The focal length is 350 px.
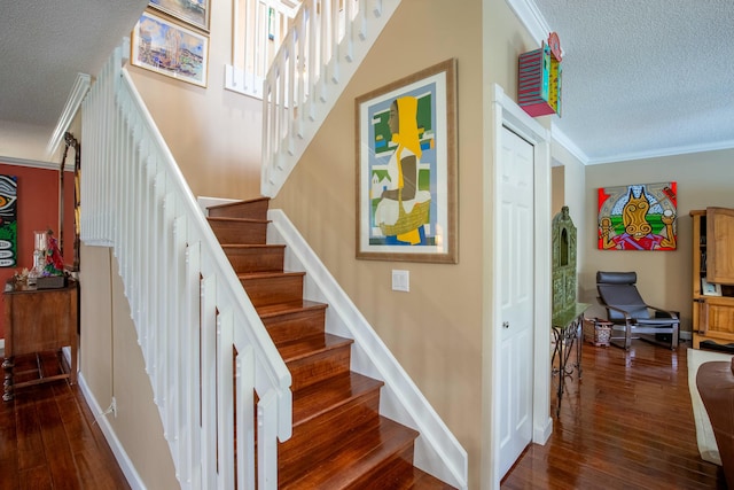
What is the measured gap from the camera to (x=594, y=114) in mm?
3822

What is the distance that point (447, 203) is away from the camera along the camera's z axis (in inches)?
69.8

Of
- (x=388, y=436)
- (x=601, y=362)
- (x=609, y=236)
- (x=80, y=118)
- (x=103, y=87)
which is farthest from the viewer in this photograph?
(x=609, y=236)

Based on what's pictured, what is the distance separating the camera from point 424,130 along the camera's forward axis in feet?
6.09

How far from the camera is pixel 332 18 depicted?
234 centimetres

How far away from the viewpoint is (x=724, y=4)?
82.9 inches

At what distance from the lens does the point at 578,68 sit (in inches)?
113

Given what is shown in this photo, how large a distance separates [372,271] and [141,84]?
2.67m

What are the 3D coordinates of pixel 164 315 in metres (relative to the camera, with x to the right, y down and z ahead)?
(-0.86, 0.30, 1.47)

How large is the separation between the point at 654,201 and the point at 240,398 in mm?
6423

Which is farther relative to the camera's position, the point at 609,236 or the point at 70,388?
the point at 609,236

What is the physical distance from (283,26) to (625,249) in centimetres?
582

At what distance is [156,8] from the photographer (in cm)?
303

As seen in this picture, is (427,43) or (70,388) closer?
(427,43)

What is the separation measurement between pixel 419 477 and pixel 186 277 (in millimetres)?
1528

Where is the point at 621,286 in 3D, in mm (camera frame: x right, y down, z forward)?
(3809, 619, 5180)

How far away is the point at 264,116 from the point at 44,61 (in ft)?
4.40

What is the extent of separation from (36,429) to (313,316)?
7.39 ft

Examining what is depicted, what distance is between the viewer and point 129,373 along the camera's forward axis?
80.7 inches

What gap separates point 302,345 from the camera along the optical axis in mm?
2066

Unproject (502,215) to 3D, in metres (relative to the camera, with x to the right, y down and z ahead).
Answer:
(0.75, -0.16, 1.90)

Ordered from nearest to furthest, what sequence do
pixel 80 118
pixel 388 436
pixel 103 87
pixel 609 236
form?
pixel 388 436
pixel 103 87
pixel 80 118
pixel 609 236

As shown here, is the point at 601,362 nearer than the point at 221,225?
No
